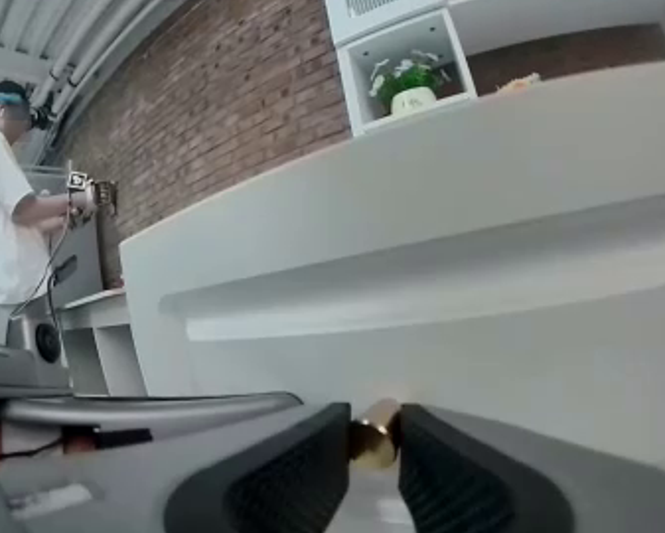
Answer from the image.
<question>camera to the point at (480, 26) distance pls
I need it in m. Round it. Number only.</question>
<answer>0.60</answer>
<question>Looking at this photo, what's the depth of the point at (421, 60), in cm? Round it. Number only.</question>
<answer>63</answer>
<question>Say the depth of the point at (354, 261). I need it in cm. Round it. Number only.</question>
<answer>11</answer>
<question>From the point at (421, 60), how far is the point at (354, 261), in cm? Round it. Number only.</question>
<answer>75</answer>
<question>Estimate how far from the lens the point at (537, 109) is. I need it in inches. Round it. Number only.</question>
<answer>3</answer>
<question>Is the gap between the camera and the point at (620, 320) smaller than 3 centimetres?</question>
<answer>no</answer>
